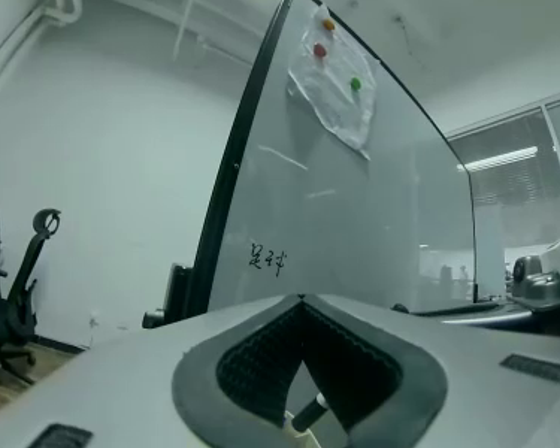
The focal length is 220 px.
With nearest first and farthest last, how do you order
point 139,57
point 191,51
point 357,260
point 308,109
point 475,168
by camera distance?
1. point 308,109
2. point 357,260
3. point 475,168
4. point 139,57
5. point 191,51

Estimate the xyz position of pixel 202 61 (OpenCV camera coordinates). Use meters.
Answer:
(-0.931, -1.794, 2.112)

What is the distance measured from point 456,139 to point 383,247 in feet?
6.564

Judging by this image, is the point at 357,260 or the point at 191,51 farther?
the point at 191,51

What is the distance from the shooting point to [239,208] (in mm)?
249

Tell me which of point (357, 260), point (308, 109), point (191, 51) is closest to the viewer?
point (308, 109)

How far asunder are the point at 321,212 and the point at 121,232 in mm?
1995

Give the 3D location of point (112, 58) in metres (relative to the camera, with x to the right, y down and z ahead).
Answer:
(-1.700, -1.522, 1.599)

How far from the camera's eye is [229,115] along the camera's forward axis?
89.62 inches

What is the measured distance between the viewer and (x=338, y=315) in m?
0.089

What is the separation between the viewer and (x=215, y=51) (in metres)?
2.142

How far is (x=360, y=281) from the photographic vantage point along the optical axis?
35.7 centimetres

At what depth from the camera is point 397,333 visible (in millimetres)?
69

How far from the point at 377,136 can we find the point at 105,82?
245.5 cm

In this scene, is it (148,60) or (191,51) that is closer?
(148,60)

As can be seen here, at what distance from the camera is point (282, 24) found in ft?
0.960

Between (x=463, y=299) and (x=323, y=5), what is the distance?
3.565ft

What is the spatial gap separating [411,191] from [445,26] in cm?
270.7

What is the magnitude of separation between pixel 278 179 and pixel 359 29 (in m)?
2.788

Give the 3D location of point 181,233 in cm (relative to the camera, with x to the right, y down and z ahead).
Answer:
(-89.2, 10.3, 200.9)

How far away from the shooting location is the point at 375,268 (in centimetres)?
38.4

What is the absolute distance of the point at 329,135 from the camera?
333mm
